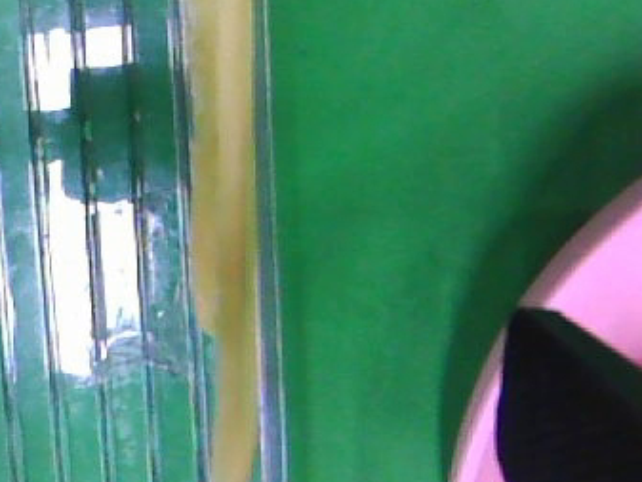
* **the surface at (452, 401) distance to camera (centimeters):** 23
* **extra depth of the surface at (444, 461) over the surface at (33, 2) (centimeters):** 4
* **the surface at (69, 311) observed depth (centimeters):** 21
